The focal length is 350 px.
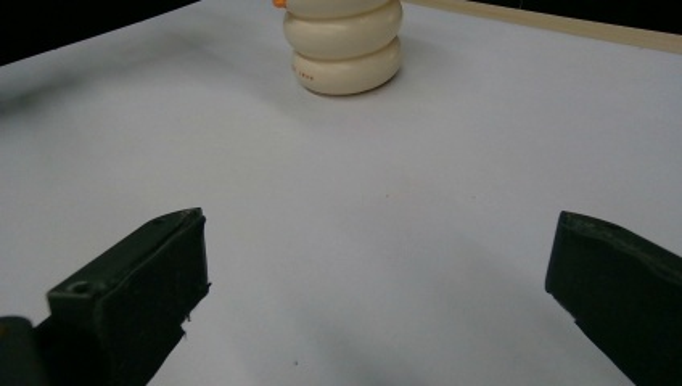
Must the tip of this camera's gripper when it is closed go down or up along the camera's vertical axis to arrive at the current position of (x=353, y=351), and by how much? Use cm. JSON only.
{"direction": "down", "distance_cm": 6.2}

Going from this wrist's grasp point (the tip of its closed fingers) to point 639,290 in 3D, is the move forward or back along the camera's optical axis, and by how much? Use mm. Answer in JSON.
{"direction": "back", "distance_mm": 49}

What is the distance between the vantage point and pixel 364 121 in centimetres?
28.0

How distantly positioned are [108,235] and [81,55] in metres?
0.38

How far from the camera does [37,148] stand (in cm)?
31.6

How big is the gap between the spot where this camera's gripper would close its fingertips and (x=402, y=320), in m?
0.07

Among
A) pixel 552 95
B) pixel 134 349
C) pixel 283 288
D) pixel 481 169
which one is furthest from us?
pixel 552 95

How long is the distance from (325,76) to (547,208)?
0.632 feet

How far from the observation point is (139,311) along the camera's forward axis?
6.3 cm

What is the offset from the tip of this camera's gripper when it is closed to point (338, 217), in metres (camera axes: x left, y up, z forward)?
(0.010, -0.006, 0.100)

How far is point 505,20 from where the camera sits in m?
0.41

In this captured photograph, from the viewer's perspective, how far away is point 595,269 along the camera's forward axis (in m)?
0.07

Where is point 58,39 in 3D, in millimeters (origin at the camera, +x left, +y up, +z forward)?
(461, 254, 568)

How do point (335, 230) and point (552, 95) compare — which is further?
point (552, 95)

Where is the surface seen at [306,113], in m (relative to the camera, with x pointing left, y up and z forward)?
(0.028, 0.069, 0.298)

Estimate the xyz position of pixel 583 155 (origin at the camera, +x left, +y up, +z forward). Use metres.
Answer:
(-0.157, 0.025, 0.224)

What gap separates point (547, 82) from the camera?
286mm

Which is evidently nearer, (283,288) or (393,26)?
(283,288)

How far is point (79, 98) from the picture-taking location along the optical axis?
37.7cm

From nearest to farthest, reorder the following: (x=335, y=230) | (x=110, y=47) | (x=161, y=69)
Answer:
(x=335, y=230), (x=161, y=69), (x=110, y=47)

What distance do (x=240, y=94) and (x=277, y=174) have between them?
0.13 metres

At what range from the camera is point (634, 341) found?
0.07 meters

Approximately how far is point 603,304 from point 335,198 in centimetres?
16.4

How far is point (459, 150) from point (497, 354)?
137 millimetres

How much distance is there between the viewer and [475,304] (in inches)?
6.46

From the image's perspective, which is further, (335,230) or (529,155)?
(529,155)

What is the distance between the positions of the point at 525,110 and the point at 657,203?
106mm
